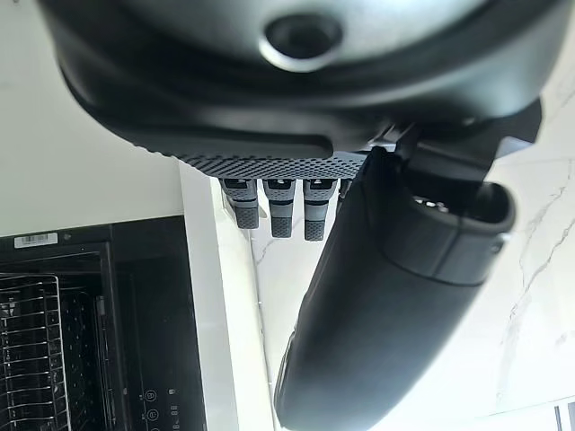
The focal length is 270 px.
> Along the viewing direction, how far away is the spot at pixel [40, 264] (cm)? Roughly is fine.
36 cm.
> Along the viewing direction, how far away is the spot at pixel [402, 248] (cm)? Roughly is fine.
5 cm.
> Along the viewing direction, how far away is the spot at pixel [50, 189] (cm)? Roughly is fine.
37 cm.
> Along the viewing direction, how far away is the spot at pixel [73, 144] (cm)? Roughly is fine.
38 cm.
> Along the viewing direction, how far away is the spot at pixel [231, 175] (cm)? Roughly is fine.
11 cm.
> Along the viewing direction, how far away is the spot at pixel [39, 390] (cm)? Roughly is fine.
35 cm.
